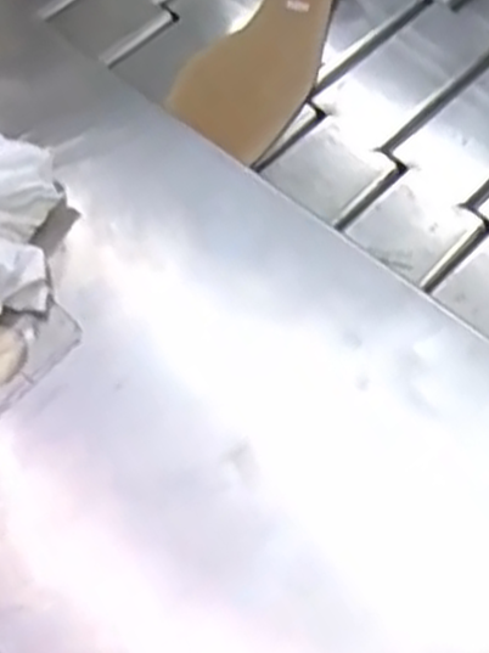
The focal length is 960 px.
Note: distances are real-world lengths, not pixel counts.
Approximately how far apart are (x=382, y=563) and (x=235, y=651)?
0.07 m

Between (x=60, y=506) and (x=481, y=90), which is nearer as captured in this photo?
(x=60, y=506)

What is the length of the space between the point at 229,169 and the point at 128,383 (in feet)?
0.42

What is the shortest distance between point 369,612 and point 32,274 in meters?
0.23

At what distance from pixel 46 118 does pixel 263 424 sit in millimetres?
236

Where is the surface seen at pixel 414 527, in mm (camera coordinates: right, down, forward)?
(74, 87, 417)

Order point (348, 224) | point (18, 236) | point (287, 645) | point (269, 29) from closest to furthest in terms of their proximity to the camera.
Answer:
point (287, 645) < point (18, 236) < point (348, 224) < point (269, 29)

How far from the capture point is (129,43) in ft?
2.13

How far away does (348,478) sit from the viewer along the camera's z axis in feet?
1.39

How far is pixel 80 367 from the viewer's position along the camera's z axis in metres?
0.47

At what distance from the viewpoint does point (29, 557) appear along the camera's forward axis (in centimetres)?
42.7

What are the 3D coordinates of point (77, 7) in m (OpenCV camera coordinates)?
(-0.113, -0.217, 0.663)

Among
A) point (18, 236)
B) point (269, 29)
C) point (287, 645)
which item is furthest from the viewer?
point (269, 29)

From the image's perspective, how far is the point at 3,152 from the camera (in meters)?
0.49

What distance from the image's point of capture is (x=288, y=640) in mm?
399

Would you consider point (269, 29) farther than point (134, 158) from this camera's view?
Yes

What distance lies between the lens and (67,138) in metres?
0.54

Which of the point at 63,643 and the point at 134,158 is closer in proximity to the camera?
the point at 63,643

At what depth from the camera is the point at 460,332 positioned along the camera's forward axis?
456 millimetres

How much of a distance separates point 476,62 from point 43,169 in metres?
0.29

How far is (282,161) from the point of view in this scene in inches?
22.58

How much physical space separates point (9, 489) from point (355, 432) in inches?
6.07

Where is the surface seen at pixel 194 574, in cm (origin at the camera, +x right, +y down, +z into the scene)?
(-2.0, 10.4, 41.4)
